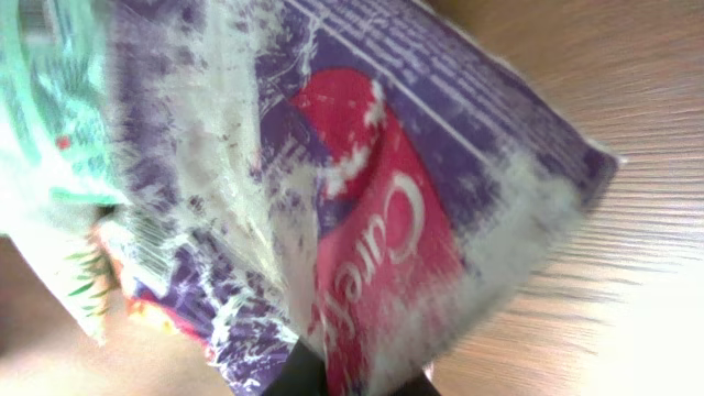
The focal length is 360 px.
> Please report the distance between the lens and the spot at (173, 366). Give it in centimetres. Return JSON.
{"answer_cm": 29.1}
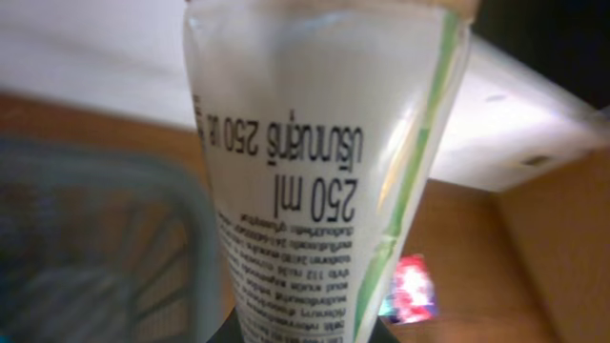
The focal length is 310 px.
> Please report the distance between the lens and the spot at (180, 237). Give it in centimetres. Return JSON.
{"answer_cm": 28.3}
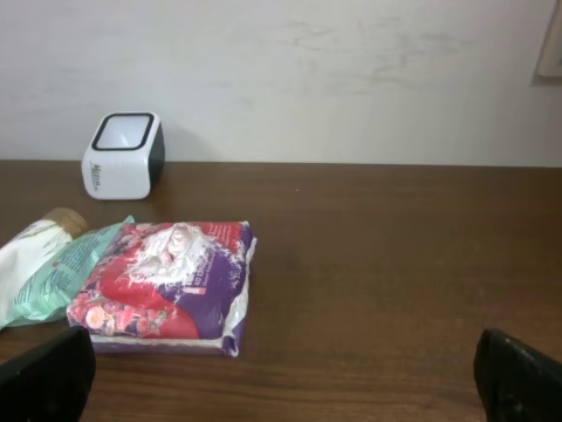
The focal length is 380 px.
> Please report the distance between the lens and the spot at (96, 266). Give it in centimetres. Return JSON.
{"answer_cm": 30.5}
